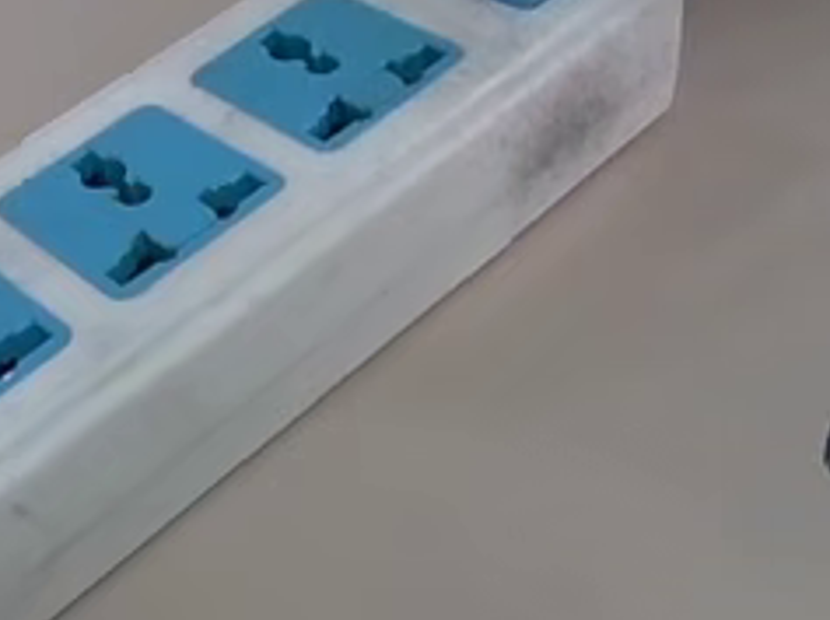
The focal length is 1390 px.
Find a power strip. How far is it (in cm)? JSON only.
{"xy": [141, 292], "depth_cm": 19.0}
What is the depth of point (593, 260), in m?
0.23
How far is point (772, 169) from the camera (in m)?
0.24
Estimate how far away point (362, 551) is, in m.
0.19
